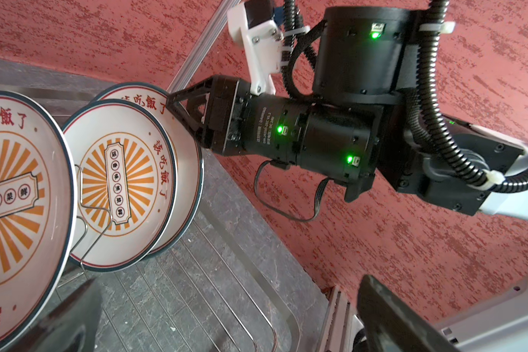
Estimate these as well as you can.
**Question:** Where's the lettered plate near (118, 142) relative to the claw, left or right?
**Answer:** Going by the photo, left.

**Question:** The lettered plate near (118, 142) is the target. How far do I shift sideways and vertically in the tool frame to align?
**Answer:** It's 12.7cm left and 4.8cm down.

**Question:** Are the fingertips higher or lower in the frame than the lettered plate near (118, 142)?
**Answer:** In the frame, the fingertips appear lower than the lettered plate near (118, 142).

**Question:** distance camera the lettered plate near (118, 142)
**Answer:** It's 30.5cm away.

